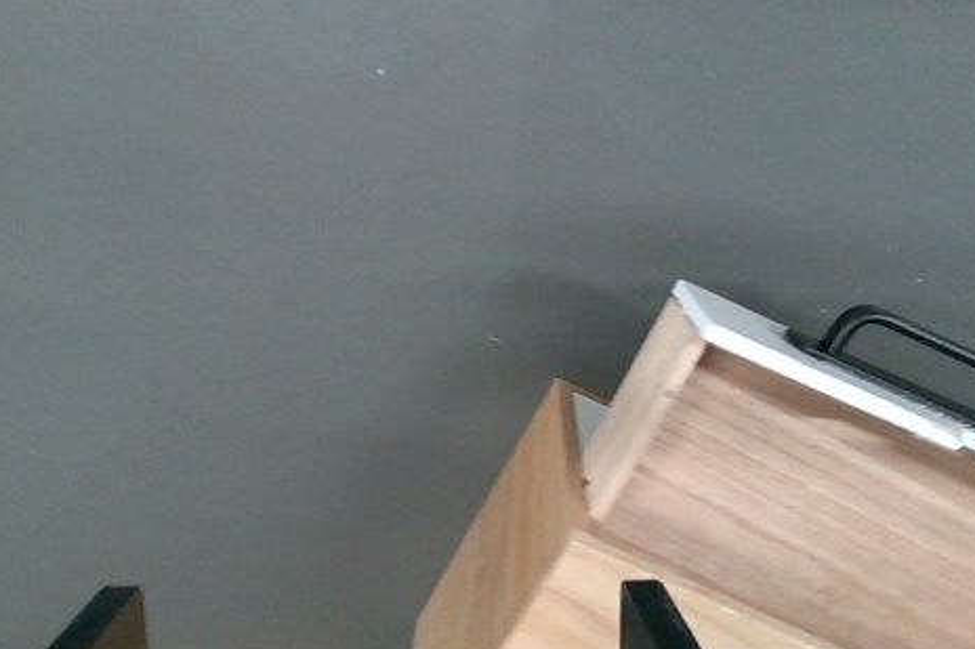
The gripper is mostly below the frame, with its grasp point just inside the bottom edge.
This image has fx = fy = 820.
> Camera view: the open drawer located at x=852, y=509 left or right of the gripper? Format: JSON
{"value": "right"}
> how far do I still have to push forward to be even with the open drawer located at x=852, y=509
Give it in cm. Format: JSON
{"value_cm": 31.3}
